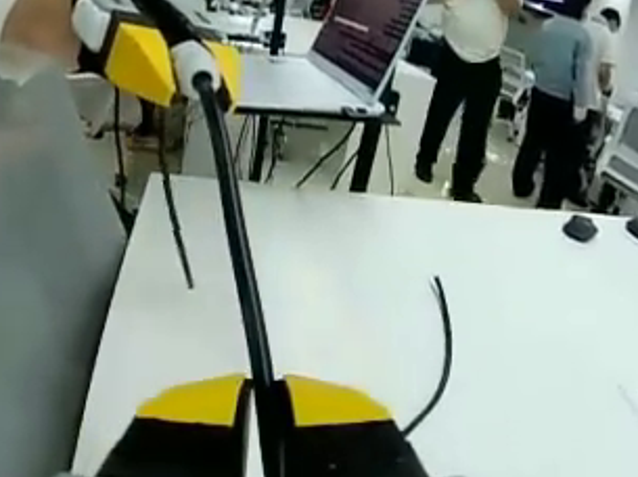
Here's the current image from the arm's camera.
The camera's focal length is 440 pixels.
From the camera's point of view, which is nearer: point (176, 201) or point (498, 191)? Answer: Point (176, 201).
am i right that point (21, 308) is further from camera than point (143, 356)
(Y/N) Answer: N.
Distance of point (492, 145) relative to point (21, 308)? Answer: 4.188 metres.
Depth reading at point (492, 145)? Answer: 3.911 metres.
Which has the larger distance to the camera, point (632, 149) or point (486, 270)? Answer: Point (632, 149).
